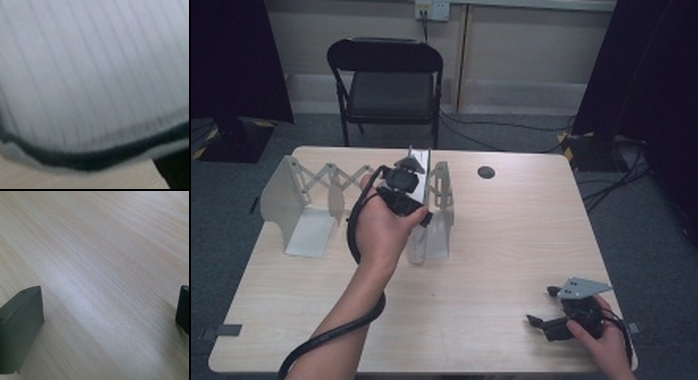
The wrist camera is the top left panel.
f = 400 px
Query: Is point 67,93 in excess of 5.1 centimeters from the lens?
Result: yep
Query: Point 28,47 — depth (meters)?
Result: 0.085 meters or so.
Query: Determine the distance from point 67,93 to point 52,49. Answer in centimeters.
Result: They're about 1.0 centimeters apart.
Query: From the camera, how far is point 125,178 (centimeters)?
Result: I'd say 26.9 centimeters.
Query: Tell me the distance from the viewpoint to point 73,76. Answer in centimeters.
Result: Maybe 8.7 centimeters.
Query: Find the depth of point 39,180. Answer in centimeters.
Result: Somewhere near 25.3 centimeters.
